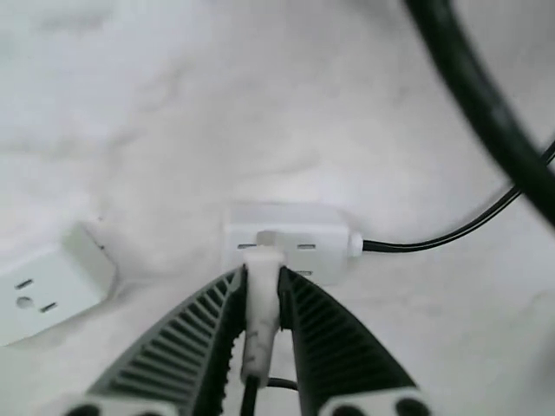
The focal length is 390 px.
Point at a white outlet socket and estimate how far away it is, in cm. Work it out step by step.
Location: (290, 243)
Edge pixels: (224, 229), (362, 251)
Apparent span = √((362 − 224)² + (251 − 229)²) = 140 px
True span ≈ 5.9 cm
Depth = focal length × true span ÷ apparent span = 390 × 5.9 ÷ 140 = 16.4 cm
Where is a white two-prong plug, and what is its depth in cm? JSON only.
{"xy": [261, 303], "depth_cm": 12.2}
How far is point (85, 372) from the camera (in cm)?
17.5
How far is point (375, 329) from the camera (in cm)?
20.1
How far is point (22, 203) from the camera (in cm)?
13.1
